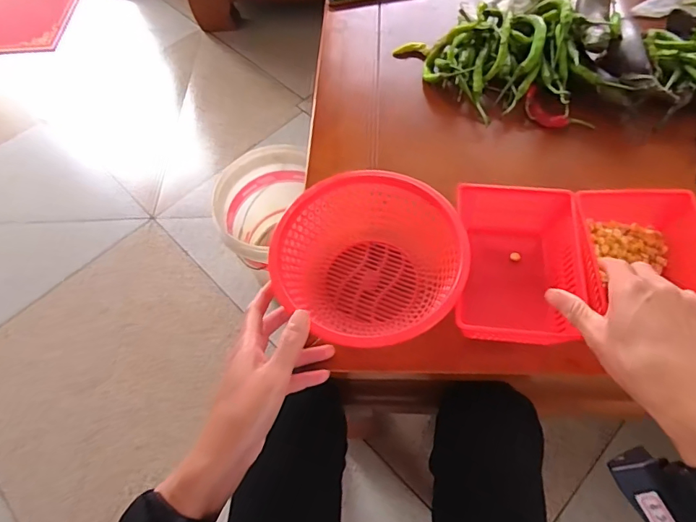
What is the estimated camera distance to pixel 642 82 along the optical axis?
0.532m

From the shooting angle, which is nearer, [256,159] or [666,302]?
[666,302]

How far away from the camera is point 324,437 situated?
539 mm

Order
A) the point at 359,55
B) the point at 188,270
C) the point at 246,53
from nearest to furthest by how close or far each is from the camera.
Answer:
the point at 359,55
the point at 188,270
the point at 246,53

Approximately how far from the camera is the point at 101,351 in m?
1.036

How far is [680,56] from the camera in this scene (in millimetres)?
552

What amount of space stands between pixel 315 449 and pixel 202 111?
1256mm

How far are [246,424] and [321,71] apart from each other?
1.622 feet

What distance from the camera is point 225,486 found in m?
0.336

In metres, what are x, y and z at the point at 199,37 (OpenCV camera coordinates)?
(-0.515, -0.777, 1.622)

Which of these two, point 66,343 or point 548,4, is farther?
point 66,343

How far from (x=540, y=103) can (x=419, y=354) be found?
38.4cm

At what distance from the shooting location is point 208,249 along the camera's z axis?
118.5 centimetres

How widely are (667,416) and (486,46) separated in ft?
1.665

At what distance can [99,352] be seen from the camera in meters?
1.034

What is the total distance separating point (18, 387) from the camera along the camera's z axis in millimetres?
985

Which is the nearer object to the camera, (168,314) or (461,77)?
(461,77)

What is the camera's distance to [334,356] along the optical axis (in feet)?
1.449

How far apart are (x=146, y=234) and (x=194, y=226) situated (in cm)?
12.0

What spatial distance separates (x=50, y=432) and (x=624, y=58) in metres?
1.193

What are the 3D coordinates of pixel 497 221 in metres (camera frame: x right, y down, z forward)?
(0.156, -0.041, 0.474)

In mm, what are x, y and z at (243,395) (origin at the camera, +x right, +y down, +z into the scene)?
(-78, 100, 345)

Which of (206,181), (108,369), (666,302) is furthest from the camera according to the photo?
(206,181)
